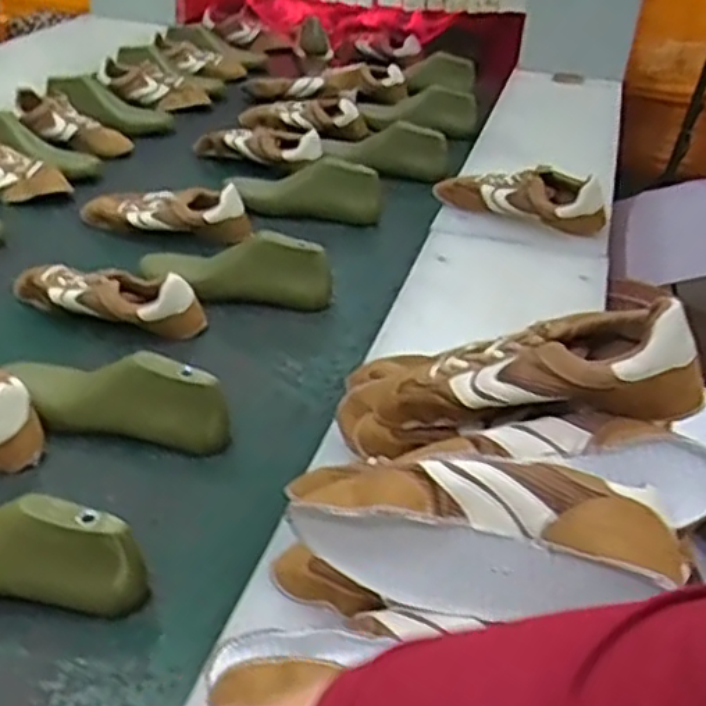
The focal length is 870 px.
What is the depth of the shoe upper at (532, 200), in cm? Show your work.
Opposite edges: (435, 184), (608, 223)
Physical size ≈ 25.6 cm
Apparent size = sqrt((608 - 435)^2 + (223 - 184)^2) = 177 px
Depth = focal length * physical size / apparent size = 870 * 25.6 / 177 = 125.8 cm
